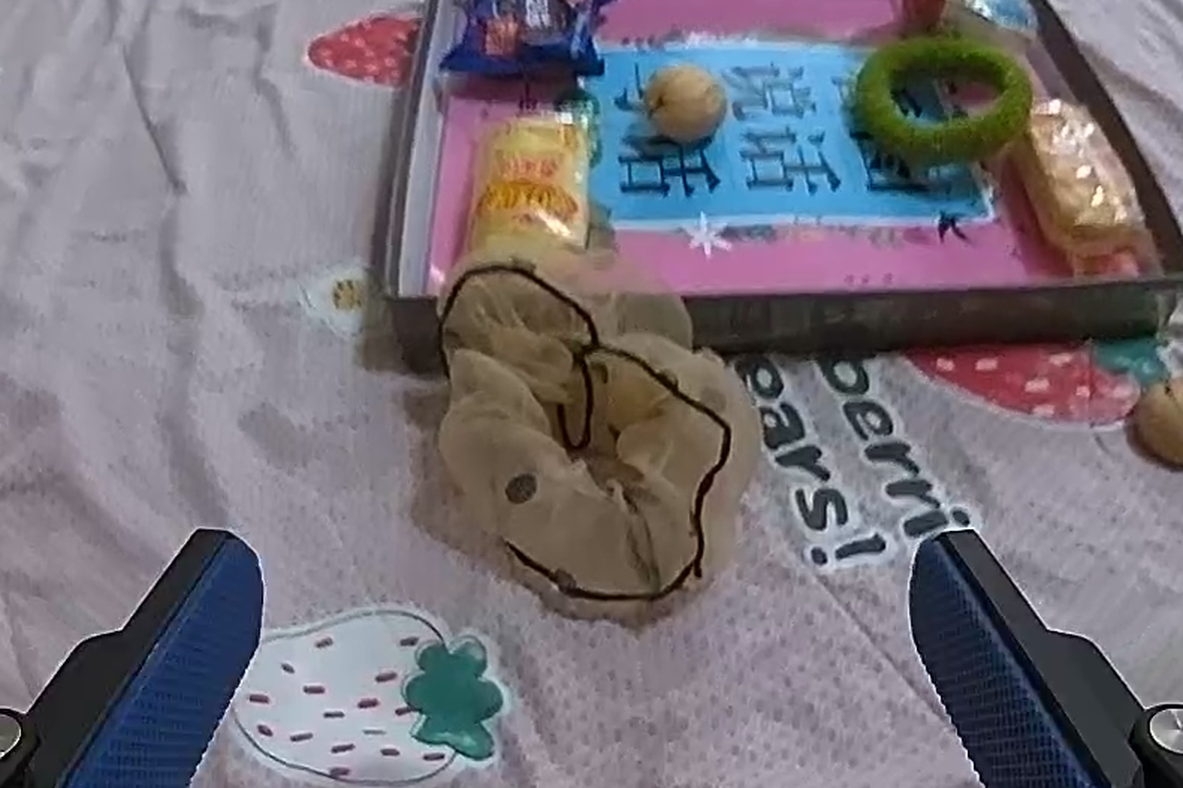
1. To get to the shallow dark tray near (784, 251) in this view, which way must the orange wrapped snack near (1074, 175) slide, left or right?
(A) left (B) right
(A)
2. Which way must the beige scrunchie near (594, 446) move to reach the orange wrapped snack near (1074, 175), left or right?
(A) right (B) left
(A)
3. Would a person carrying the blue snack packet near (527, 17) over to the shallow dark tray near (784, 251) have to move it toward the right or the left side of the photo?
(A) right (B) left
(A)
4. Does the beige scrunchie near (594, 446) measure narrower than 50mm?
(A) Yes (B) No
(B)
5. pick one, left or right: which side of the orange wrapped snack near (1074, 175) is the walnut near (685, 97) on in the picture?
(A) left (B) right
(A)
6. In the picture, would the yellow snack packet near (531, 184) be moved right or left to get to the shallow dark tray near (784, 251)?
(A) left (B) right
(B)
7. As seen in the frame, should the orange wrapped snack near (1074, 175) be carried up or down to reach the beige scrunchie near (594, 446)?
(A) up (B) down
(B)
